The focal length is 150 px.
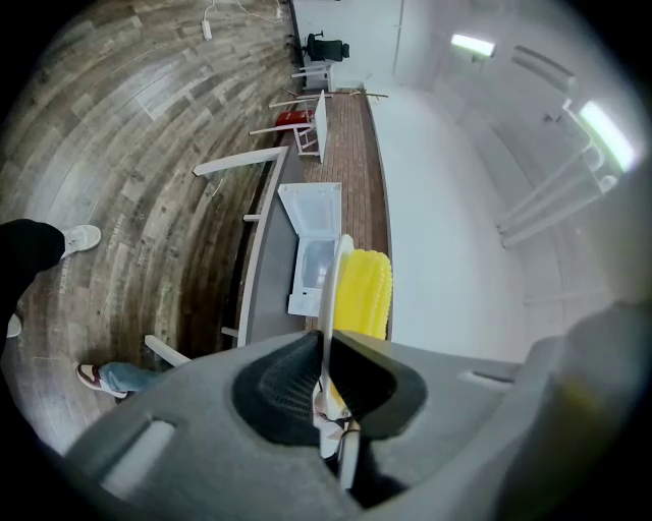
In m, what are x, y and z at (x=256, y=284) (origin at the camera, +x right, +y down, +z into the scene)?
(-0.235, 0.084, 0.490)

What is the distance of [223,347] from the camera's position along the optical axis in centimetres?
114.2

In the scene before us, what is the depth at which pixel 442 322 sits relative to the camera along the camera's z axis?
98.8 cm

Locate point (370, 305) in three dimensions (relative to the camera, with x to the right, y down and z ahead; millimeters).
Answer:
(38, 40, 125)

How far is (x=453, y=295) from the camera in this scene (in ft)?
3.378

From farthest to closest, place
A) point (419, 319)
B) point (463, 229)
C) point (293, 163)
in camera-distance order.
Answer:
point (463, 229) → point (419, 319) → point (293, 163)

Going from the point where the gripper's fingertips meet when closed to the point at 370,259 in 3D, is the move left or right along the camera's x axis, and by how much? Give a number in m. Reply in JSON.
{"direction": "right", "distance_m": 0.031}

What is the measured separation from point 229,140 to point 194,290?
1306 mm

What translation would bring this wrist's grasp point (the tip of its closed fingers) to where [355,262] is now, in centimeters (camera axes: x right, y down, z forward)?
(1.7, -5.1, 2.1)

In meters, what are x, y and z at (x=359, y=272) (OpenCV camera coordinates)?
(0.028, 0.011, 0.129)

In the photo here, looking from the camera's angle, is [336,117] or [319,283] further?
[336,117]

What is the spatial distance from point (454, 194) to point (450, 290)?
3.351ft

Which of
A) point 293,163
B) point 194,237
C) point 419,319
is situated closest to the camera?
point 293,163

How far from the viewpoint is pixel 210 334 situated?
40.19 inches

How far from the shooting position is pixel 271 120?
1.613 meters

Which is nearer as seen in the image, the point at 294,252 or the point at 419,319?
the point at 294,252

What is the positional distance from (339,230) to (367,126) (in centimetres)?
217.0

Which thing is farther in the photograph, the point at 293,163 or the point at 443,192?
the point at 443,192

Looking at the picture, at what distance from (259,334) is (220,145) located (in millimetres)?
1465

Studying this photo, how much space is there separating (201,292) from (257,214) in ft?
3.133

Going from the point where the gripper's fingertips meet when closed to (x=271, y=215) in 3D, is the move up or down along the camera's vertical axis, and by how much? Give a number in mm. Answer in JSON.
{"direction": "up", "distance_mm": 223}

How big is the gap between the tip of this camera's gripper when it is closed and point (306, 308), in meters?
0.675

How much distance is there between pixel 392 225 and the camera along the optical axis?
1.230 metres

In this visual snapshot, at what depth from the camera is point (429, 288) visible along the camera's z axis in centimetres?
106.8

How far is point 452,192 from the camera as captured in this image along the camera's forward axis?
1276 mm

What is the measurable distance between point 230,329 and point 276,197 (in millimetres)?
1229

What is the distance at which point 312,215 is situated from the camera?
0.683m
